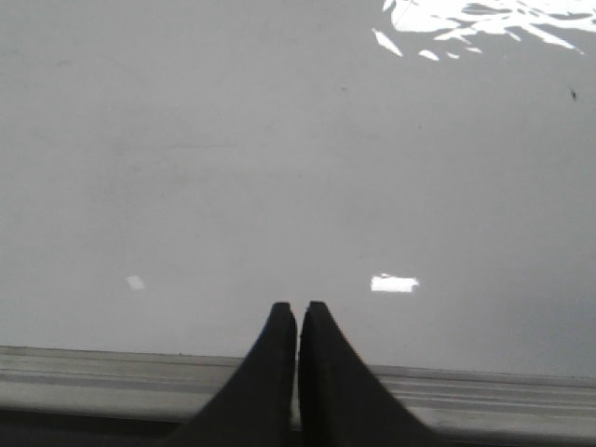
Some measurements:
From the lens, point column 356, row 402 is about 7.3 cm away.
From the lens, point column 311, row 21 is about 17.5 cm away.
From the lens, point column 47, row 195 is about 16.9 cm away.
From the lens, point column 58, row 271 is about 16.3 cm away.
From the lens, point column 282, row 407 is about 7.1 cm away.
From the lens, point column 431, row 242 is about 15.9 cm away.
